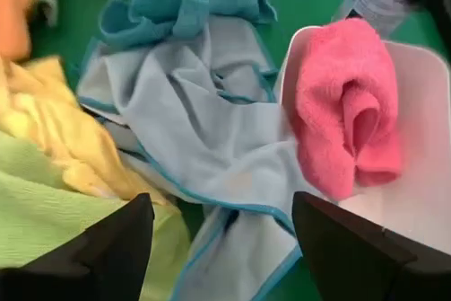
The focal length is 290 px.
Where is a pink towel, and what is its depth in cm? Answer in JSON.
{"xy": [347, 103], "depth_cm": 22.3}
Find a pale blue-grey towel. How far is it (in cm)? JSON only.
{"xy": [203, 153], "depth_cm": 27.4}
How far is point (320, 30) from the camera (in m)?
0.245
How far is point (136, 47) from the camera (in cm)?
28.6
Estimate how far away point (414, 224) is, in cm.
24.5
